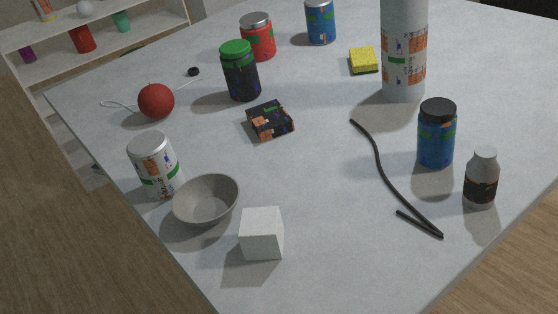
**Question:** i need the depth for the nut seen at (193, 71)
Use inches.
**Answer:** 45.6 inches.

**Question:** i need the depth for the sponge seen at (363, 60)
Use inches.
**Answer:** 40.7 inches.

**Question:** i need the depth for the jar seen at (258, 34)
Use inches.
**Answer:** 43.8 inches.

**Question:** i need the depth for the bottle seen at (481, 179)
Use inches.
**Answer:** 25.3 inches.

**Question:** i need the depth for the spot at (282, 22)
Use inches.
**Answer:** 52.3 inches.

